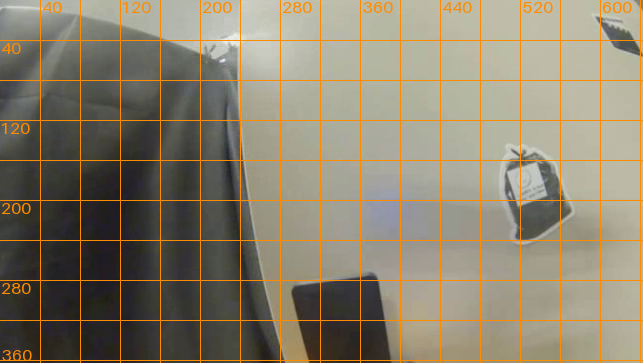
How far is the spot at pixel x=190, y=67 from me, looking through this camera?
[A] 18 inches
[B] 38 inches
B
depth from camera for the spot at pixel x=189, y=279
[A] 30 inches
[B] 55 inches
A
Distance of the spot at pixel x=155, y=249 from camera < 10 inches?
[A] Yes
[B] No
B
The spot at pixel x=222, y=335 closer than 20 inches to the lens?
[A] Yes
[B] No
B
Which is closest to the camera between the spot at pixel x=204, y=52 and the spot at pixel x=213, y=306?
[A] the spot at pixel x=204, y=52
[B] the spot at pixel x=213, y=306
B
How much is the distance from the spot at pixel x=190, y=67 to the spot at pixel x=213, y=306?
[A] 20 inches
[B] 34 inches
B
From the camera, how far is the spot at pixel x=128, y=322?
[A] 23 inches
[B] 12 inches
A
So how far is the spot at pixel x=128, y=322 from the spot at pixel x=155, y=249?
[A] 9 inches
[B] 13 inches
A
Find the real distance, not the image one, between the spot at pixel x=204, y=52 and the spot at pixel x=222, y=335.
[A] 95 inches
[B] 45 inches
B
